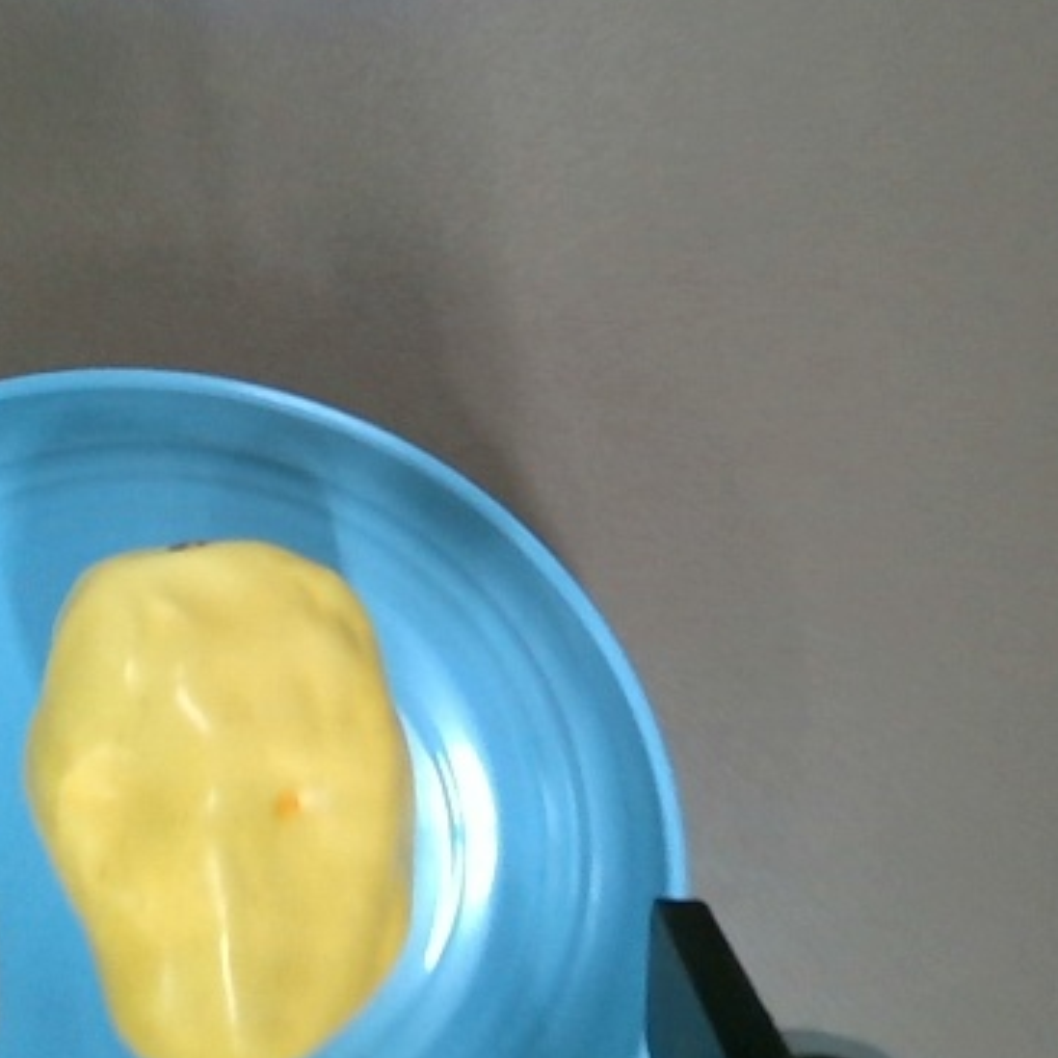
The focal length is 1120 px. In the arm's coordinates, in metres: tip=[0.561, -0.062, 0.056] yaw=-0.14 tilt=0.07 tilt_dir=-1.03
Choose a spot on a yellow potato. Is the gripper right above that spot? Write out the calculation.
Yellow potato: at (218, 755)
Where the gripper would land: (329, 897)
Offset right in the image ≈ -0.016 m
Offset up in the image ≈ 0.024 m
Image right, in the arm's axes = (cos(yaw), sin(yaw)) = (cos(-0.14), sin(-0.14)) = (0.990, -0.140)
Image up, in the arm's axes = (-sin(yaw), cos(yaw)) = (0.140, 0.990)
Move = offset right × image right + offset up × image up = -0.016 × (0.990, -0.140) + 0.024 × (0.140, 0.990) = (-0.012, 0.026) m
New position = tip + move = (0.561, -0.062) + (-0.012, 0.026) = (0.549, -0.036) m
Distance to move = √((-0.012)² + 0.026²) = 0.029 m
Lined up (within 0.02 m)? 0.029 ≥ 0.02, so no
